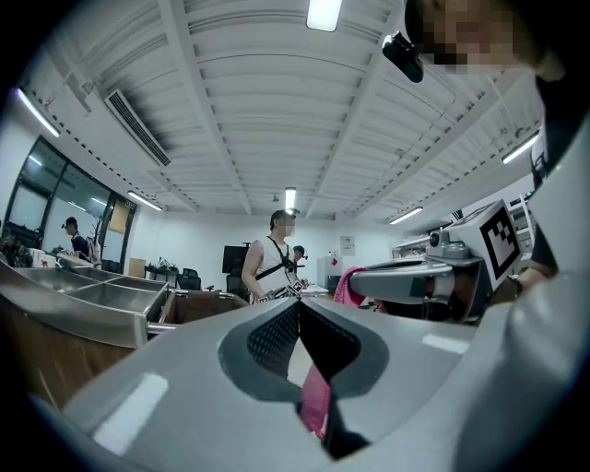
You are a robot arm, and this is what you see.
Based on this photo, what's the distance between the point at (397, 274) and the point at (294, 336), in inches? 4.0 in
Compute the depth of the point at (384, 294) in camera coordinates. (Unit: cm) 10.9 cm
